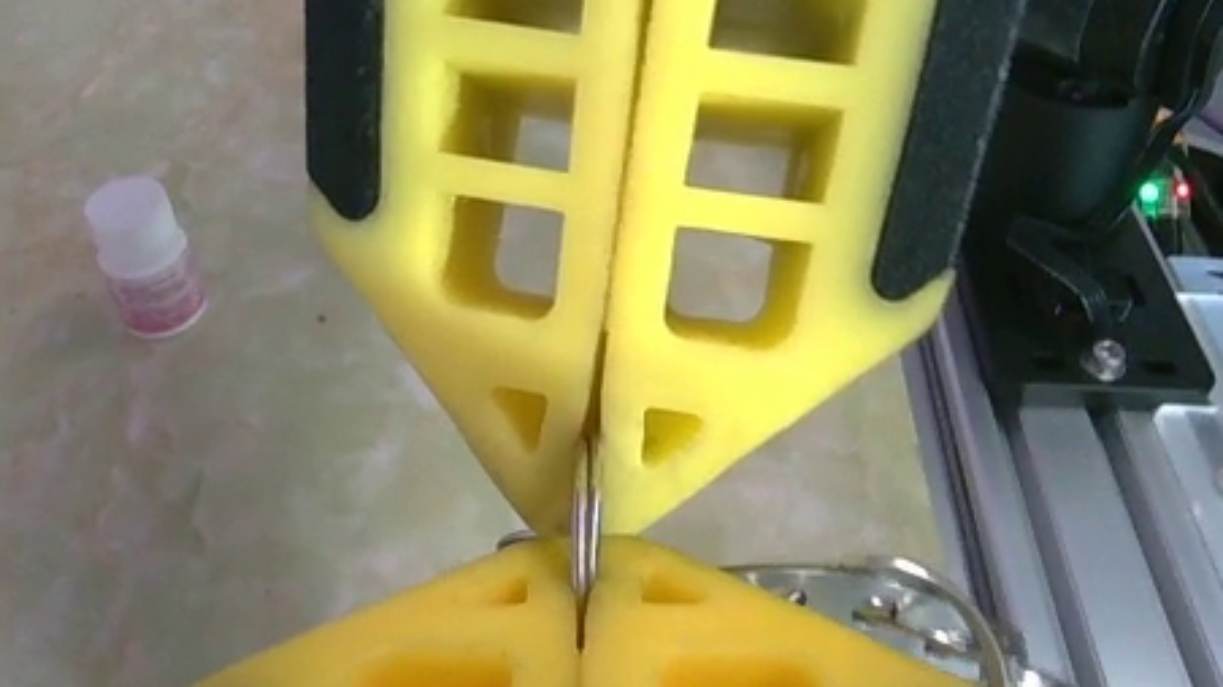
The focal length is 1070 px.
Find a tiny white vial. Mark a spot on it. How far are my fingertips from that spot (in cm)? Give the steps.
Where the fingertips would meet: pixel (580, 526), depth ≈ 9.5 cm
Tiny white vial: pixel (144, 255), depth ≈ 34.2 cm
Ahead = object depth - fingertip depth = 34.2 - 9.5 = 24.7 cm
Right of the fingertips ≈ -13.8 cm
Down from the fingertips ≈ -1.0 cm
Total distance = sqrt(ahead^2 + right^2 + down^2) = sqrt(24.7^2 + (-13.8)^2 + (-1.0)^2) = 28.3 cm
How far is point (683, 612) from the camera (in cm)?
7.6
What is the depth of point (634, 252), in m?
0.08
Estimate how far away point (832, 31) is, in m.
0.08
